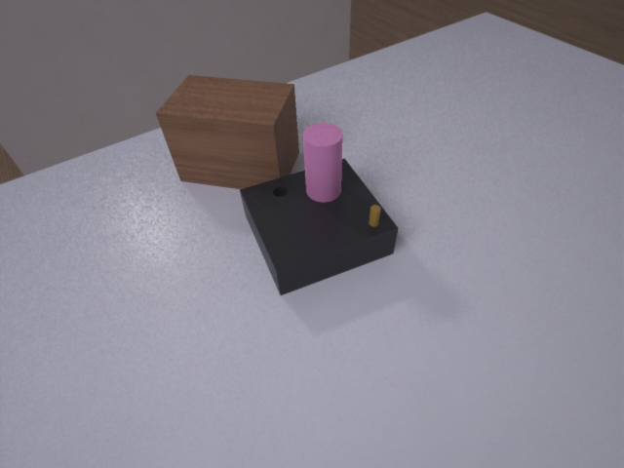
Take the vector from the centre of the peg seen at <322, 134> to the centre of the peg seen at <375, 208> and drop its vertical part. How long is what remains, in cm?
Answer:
4.5
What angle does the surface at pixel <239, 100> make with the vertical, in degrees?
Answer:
90
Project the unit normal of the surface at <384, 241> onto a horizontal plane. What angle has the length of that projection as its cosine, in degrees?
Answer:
0
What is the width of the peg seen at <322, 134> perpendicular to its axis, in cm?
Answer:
2.4
